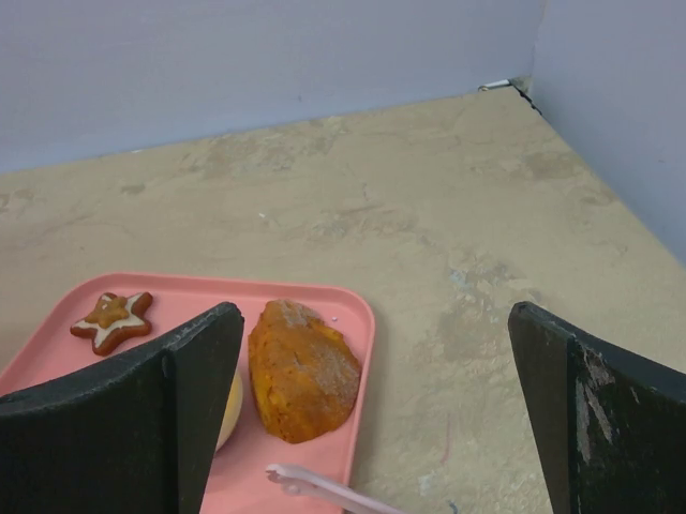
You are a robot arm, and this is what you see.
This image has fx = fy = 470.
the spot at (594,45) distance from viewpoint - 42.6cm
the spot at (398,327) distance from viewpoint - 29.9cm
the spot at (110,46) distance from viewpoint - 45.9cm
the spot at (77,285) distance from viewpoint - 34.3cm
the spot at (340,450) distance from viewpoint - 24.5cm
